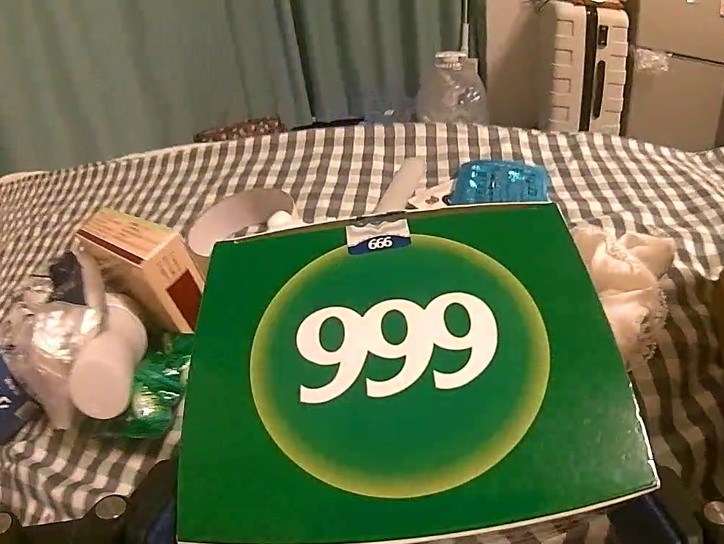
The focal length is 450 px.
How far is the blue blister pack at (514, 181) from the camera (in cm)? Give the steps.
Physical size ≈ 8.0 cm
Opposite edges: (451, 183), (550, 180)
Size in the image = √((550 − 451)² + (183 − 180)²) = 99 px
Depth = focal length × physical size / size in the image = 450 × 8.0 / 99 = 36.4 cm
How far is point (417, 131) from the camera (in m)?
0.416
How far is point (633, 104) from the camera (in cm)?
135.5
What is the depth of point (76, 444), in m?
0.206
